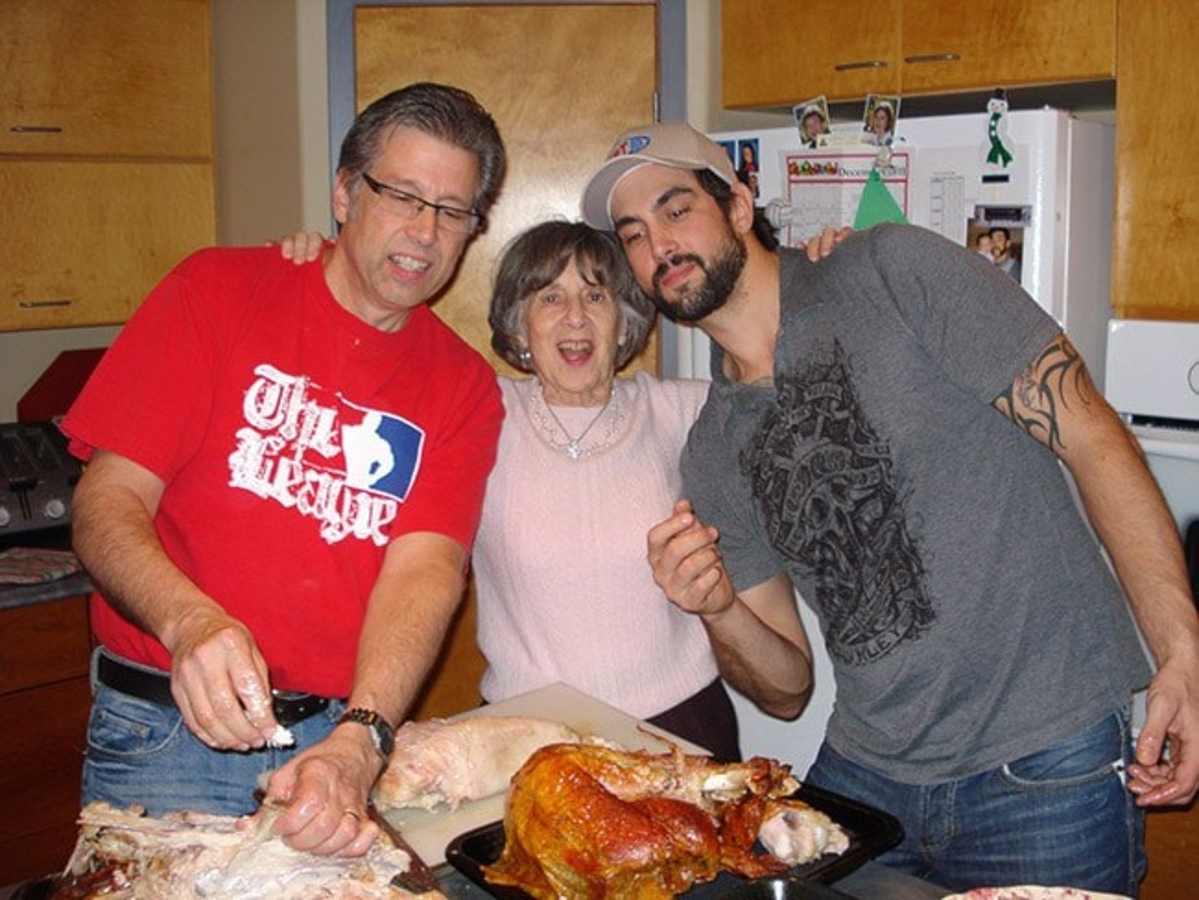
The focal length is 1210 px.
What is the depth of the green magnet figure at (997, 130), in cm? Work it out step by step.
Endpoints: (999, 88), (999, 167)
Physical size ~ 16.2 cm
Apparent size = 167 - 88 = 79 px
Distance = focal length * physical size / apparent size = 1210 * 16.2 / 79 = 248.1 cm
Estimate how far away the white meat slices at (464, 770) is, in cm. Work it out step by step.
Endpoints: (391, 756), (579, 740)
Physical size ~ 24.8 cm
Apparent size = sqrt((579 - 391)**2 + (756 - 740)**2) = 189 px
Distance = focal length * physical size / apparent size = 1210 * 24.8 / 189 = 158.8 cm
